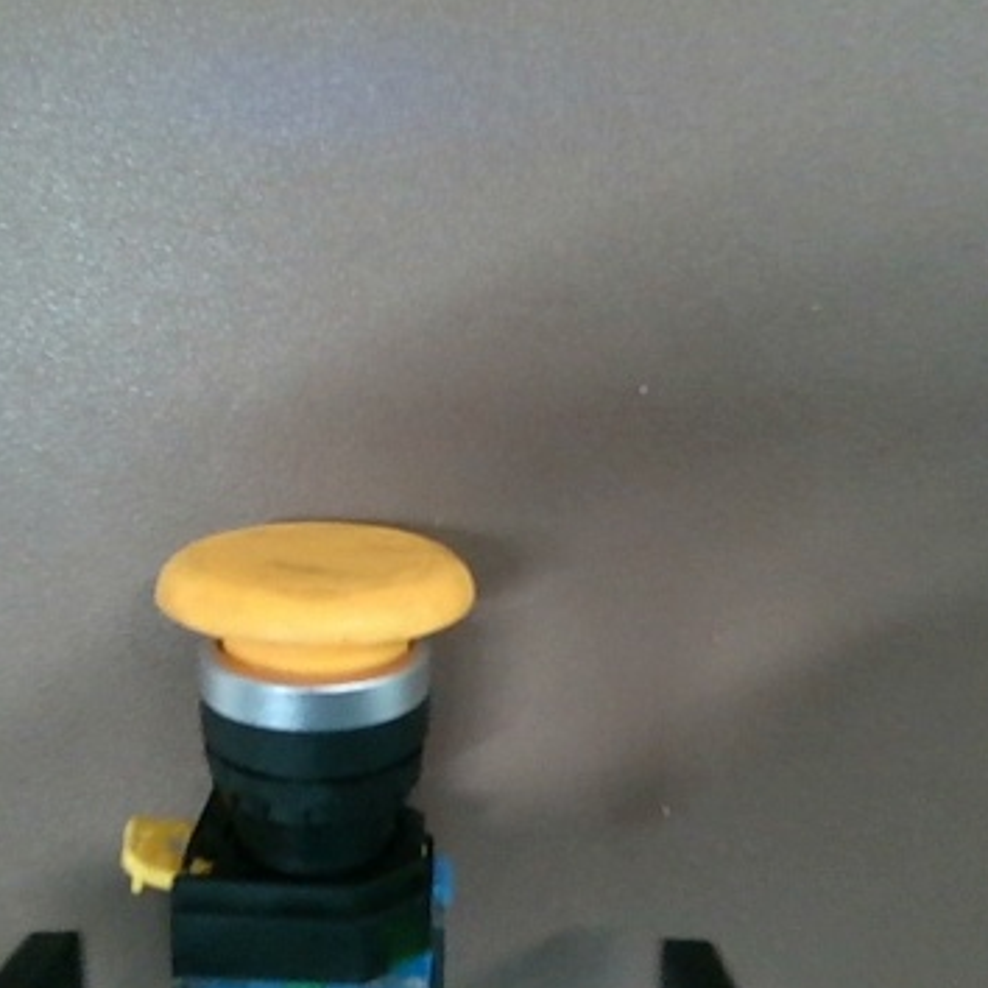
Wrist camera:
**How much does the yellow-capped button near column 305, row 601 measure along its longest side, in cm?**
About 3.9 cm.

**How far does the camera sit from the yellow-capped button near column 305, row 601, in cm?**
About 12.7 cm.

